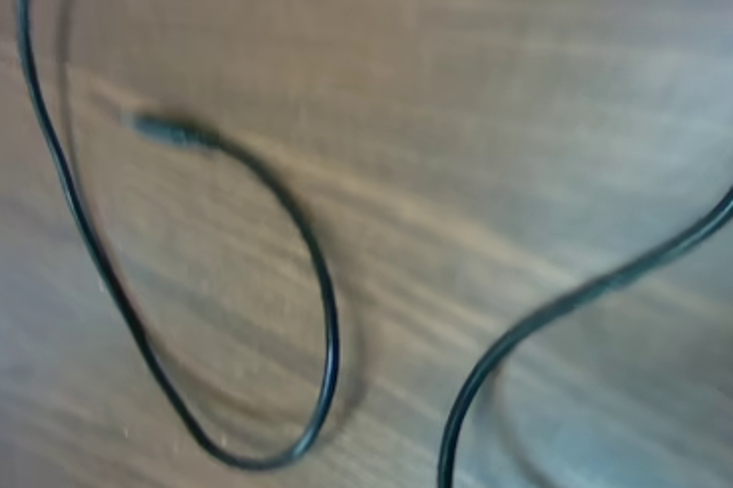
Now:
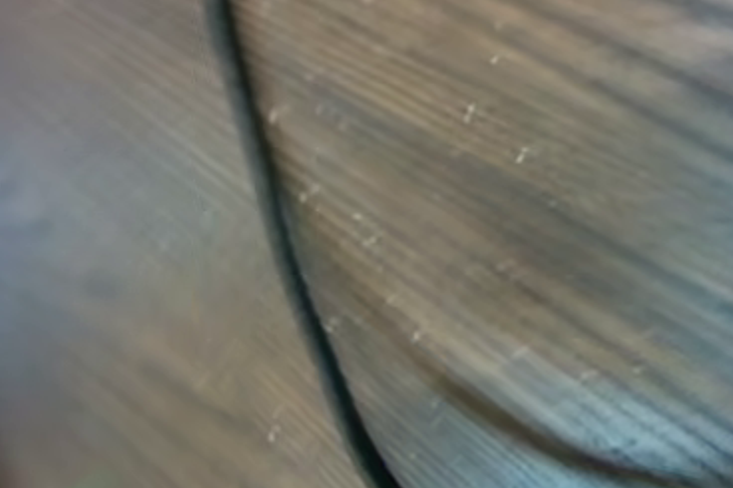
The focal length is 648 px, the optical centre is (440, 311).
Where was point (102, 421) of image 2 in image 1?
[28, 455]
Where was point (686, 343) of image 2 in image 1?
[269, 352]
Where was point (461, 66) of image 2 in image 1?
[180, 252]
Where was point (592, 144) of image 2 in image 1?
[228, 282]
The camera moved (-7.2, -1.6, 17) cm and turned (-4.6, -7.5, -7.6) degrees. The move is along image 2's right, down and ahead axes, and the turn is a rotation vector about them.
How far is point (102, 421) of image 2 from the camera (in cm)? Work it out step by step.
In image 1: (28, 455)
Lens distortion: small
Without the rotation = (28, 455) rotated by (4.6, 7.5, 7.6) degrees = (131, 348)
Disparity in y = 348 - 421 = -73 px
Pixels from centre = 348 - 311 = 37 px
Depth = (focal length * move down - pixels from centre * move ahead) / disparity = (648 * (-1.6) - 37 * 17) / (-73) = (-1036.8 - 629) / (-73) = -1665.8 / (-73) = 22.8 cm
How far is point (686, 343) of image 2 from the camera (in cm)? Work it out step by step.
In image 1: (269, 352)
Lens distortion: small
Without the rotation = (269, 352) rotated by (4.6, 7.5, 7.6) degrees = (357, 283)
Disparity in x = 357 - 686 = -329 px
Pixels from centre = 357 - 440 = -83 px
Depth = (focal length * move right - pixels from centre * move ahead) / disparity = (648 * (-7.2) - (-83) * 17) / (-329) = (-4665.6 - (-1411)) / (-329) = -3254.6 / (-329) = 9.9 cm
